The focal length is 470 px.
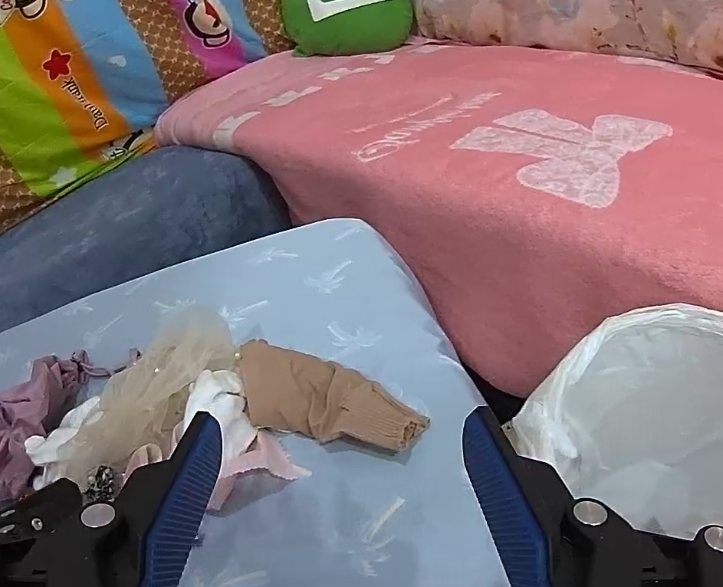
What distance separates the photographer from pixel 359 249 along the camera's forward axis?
489mm

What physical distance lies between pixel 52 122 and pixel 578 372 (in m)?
1.045

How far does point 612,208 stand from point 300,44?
41.82 inches

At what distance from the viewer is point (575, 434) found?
34.4 centimetres

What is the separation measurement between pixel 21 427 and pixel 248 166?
0.628m

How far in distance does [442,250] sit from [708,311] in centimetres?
29.2

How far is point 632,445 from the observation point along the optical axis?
1.254 ft

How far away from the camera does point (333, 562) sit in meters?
0.236

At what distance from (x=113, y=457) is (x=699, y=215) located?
517 mm

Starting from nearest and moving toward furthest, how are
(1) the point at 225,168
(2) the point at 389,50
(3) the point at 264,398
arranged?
1. (3) the point at 264,398
2. (1) the point at 225,168
3. (2) the point at 389,50

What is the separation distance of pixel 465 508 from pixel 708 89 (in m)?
0.800

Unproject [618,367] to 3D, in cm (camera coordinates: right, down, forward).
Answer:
(20.6, 5.8, 33.7)

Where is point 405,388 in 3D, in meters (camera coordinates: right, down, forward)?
(0.031, 0.067, 0.334)

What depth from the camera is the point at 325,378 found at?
1.080ft

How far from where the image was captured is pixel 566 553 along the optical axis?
70 millimetres

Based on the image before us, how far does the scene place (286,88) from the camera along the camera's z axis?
0.922m

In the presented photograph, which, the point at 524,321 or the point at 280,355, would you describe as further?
the point at 524,321

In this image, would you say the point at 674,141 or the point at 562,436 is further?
the point at 674,141

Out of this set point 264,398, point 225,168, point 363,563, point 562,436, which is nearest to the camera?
point 363,563

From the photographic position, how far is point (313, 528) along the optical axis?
25.6 cm

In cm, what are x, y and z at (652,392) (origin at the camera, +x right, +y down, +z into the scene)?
(25.2, 8.3, 34.9)

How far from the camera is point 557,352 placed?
0.446 meters

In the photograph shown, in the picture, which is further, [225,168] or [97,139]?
[97,139]
